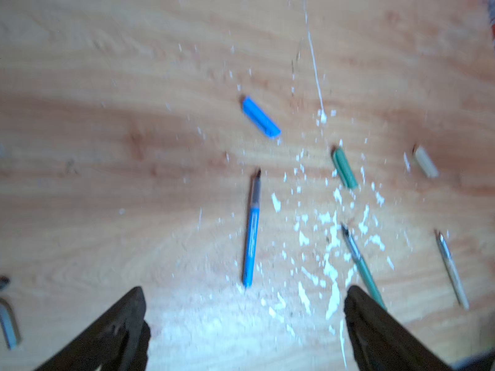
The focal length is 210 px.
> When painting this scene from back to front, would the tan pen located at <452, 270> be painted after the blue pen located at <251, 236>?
no
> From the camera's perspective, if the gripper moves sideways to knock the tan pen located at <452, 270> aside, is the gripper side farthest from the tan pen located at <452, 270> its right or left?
left
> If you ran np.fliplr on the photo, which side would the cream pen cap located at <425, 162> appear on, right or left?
left
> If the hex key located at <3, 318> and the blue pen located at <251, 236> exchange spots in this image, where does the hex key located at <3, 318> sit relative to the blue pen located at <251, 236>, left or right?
right
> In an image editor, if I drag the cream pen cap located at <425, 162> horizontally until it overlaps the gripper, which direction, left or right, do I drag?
left
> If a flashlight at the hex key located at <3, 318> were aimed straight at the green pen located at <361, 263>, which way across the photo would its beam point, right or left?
right
